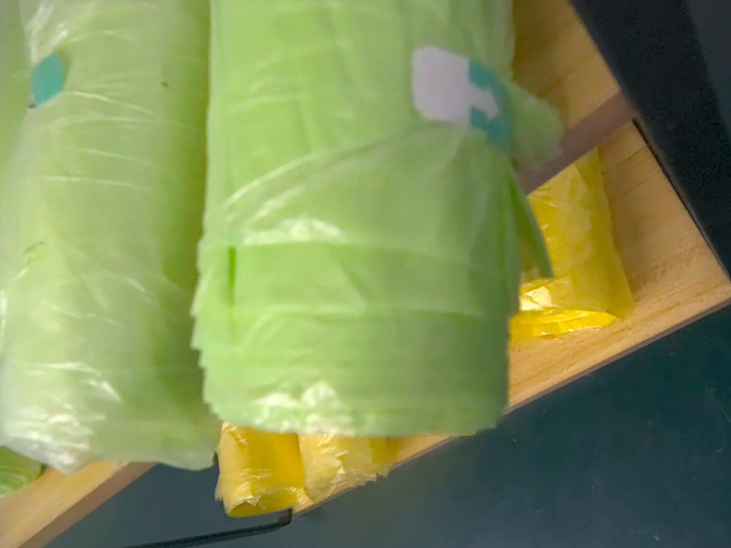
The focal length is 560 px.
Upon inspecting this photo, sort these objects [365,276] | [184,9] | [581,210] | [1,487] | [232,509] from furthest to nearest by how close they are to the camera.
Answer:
[232,509] > [581,210] > [1,487] > [184,9] > [365,276]

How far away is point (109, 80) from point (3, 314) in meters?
0.05

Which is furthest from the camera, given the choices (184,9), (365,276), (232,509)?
(232,509)

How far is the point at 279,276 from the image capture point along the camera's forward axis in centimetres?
7.8

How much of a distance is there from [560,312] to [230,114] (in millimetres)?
175

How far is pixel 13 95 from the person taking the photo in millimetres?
168

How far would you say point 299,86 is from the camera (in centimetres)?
8.2

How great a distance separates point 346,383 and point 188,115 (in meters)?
0.08

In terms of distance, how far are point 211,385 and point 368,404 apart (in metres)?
0.02

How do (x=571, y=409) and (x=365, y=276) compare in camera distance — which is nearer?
(x=365, y=276)

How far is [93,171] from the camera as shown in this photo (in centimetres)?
12.5

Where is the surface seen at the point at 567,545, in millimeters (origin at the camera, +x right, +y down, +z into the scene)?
(92, 116, 248)

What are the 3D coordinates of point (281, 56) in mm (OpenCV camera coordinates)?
(-12, -29, 84)

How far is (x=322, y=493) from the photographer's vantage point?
1.075ft

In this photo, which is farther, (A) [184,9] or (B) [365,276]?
(A) [184,9]

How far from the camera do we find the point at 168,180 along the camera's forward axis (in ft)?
0.41

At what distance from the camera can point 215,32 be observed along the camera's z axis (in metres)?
0.10

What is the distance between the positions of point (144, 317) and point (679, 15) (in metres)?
0.11

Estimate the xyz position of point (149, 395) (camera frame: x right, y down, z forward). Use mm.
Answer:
(-45, 24, 117)

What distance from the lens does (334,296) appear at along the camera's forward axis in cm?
7.5

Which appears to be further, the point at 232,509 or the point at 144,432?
the point at 232,509

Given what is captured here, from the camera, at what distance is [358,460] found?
12.02 inches
